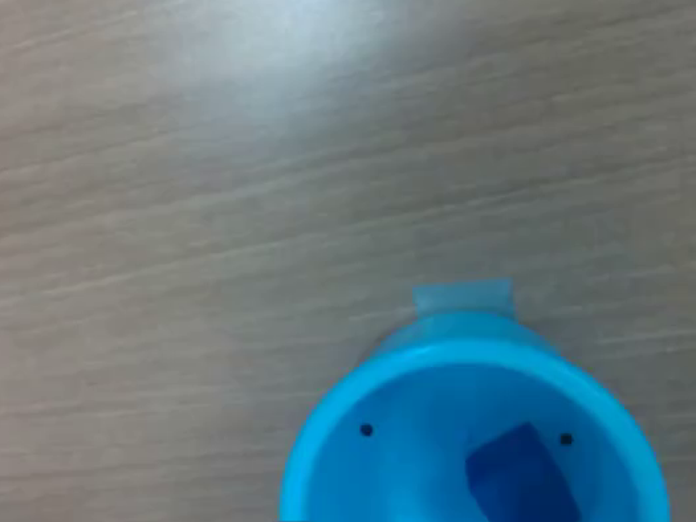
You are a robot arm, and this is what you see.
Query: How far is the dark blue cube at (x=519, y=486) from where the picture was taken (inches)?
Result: about 9.7in
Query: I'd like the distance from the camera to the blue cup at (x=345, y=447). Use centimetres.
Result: about 26.9cm
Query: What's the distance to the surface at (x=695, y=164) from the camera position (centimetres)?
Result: about 25.9cm
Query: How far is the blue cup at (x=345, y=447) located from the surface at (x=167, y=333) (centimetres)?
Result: about 7.6cm
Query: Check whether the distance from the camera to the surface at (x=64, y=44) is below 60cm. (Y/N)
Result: Y
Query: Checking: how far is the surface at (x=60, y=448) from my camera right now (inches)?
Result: about 11.9in
